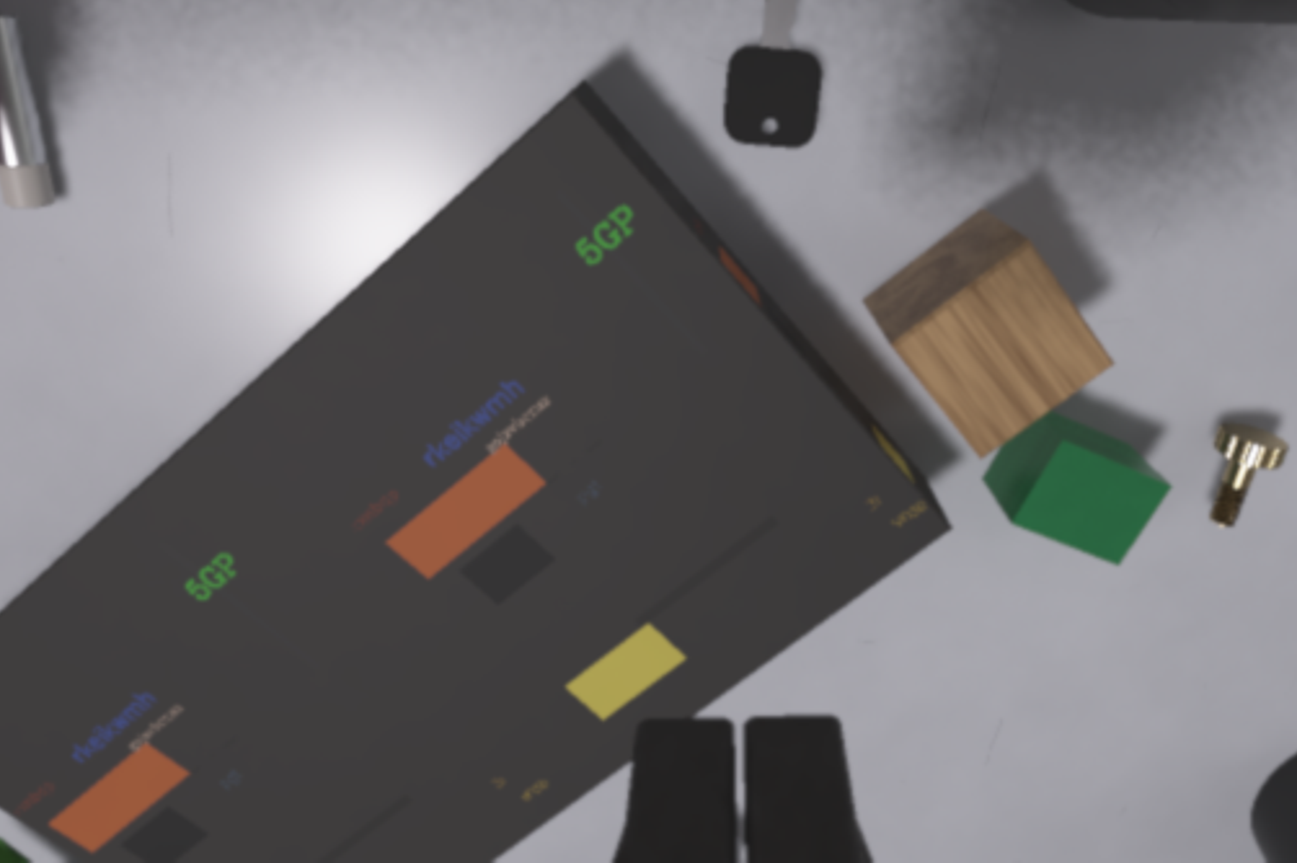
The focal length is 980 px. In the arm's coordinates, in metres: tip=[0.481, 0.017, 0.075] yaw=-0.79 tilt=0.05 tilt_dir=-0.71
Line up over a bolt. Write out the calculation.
Bolt: at (1244, 461)
Where the gripper would land: (701, 340)
Gap right in the picture ≈ 0.156 m
Gap up in the picture ≈ -0.049 m
Picture right, in the arm's axes = (cos(yaw), sin(yaw)) = (cos(-0.79), sin(-0.79)) = (0.704, -0.710)
Picture up, in the arm's axes = (-sin(yaw), cos(yaw)) = (0.710, 0.704)
Move = gap right · picture right + gap up · picture up = 0.156 · (0.704, -0.710) + (-0.049) · (0.710, 0.704) = (0.075, -0.145) m
Target = tip + move = (0.481, 0.017) + (0.075, -0.145) = (0.556, -0.128) m
Distance to move = √(0.075² + (-0.145)²) = 0.163 m
Lined up before the move (within 0.02 m)? 0.163 ≥ 0.02, so no
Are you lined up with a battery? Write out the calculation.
Battery: at (11, 109)
Where the gripper would land: (701, 340)
Gap right in the picture ≈ -0.161 m
Gap up in the picture ≈ 0.057 m
Picture right, in the arm's axes = (cos(yaw), sin(yaw)) = (cos(-0.79), sin(-0.79)) = (0.704, -0.710)
Picture up, in the arm's axes = (-sin(yaw), cos(yaw)) = (0.710, 0.704)
Move = gap right · picture right + gap up · picture up = -0.161 · (0.704, -0.710) + 0.057 · (0.710, 0.704) = (-0.073, 0.154) m
Target = tip + move = (0.481, 0.017) + (-0.073, 0.154) = (0.408, 0.171) m
Distance to move = √((-0.073)² + 0.154²) = 0.170 m
Lined up (within 0.02 m)? 0.170 ≥ 0.02, so no
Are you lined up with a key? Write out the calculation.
Key: at (773, 68)
Where the gripper would land: (701, 340)
Gap right in the picture ≈ 0.021 m
Gap up in the picture ≈ 0.061 m
Picture right, in the arm's axes = (cos(yaw), sin(yaw)) = (cos(-0.79), sin(-0.79)) = (0.704, -0.710)
Picture up, in the arm's axes = (-sin(yaw), cos(yaw)) = (0.710, 0.704)
Move = gap right · picture right + gap up · picture up = 0.021 · (0.704, -0.710) + 0.061 · (0.710, 0.704) = (0.058, 0.028) m
Target = tip + move = (0.481, 0.017) + (0.058, 0.028) = (0.539, 0.045) m
Distance to move = √(0.058² + 0.028²) = 0.064 m
Lined up (within 0.02 m)? 0.064 ≥ 0.02, so no
